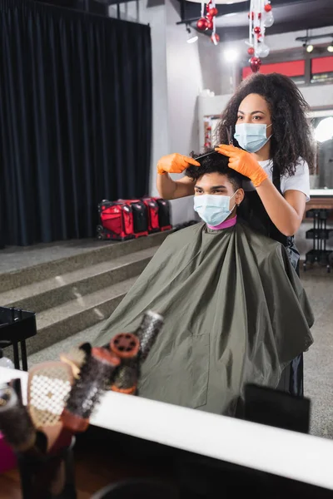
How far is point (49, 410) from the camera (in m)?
0.638
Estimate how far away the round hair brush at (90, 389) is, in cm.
61.2
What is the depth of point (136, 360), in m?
0.661
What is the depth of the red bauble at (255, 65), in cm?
303.7
